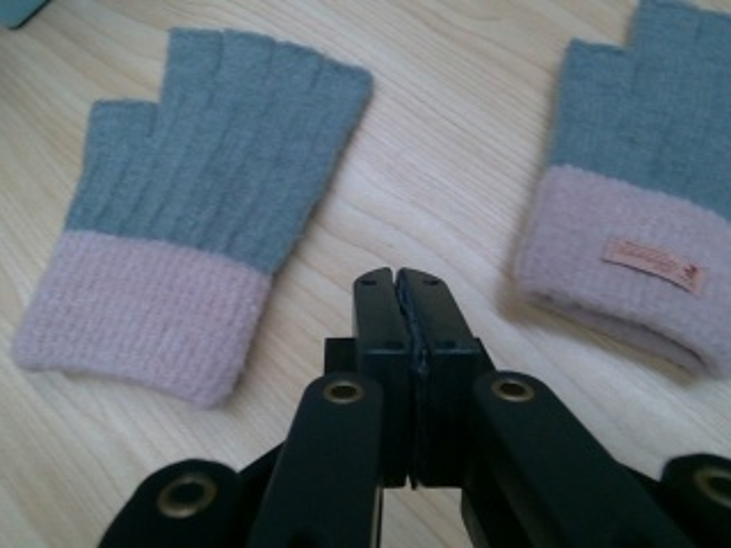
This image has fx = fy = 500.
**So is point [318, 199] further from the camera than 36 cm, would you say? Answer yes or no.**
No.

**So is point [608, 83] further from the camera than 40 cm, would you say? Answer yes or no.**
No.

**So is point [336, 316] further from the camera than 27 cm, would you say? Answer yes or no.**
No.

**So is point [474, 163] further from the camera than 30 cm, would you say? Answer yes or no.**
No.

